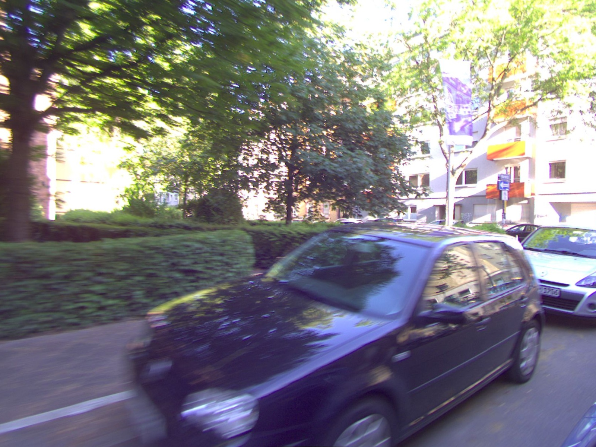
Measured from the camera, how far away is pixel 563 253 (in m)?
5.87

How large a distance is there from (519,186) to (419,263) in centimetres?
2514

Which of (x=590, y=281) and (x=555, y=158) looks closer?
(x=590, y=281)

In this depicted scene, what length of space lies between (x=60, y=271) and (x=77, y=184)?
151 ft

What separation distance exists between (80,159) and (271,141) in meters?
37.8

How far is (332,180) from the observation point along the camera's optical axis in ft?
35.2

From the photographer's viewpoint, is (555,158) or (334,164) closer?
(334,164)

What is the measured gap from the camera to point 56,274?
4156mm

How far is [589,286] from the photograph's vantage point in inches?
200

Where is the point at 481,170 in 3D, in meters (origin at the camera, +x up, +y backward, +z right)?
(3.94, -28.13, 14.18)

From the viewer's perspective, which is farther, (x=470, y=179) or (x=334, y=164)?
(x=470, y=179)

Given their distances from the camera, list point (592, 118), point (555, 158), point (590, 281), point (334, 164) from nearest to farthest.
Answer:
point (590, 281) → point (334, 164) → point (592, 118) → point (555, 158)

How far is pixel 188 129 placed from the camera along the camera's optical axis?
7958 mm

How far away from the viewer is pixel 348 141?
12561mm

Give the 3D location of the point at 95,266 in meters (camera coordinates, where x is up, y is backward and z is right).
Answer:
(-0.49, -4.49, -2.41)

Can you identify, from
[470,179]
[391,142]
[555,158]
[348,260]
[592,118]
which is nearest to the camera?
[348,260]

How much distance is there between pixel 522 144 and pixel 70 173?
4531 centimetres

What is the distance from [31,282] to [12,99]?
3078 mm

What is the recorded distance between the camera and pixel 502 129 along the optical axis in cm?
2682

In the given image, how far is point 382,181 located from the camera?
41.2ft

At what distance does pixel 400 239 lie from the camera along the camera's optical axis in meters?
2.80

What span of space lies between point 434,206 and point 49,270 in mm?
30834

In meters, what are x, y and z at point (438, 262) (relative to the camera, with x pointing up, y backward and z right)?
(-0.41, -3.98, 1.53)
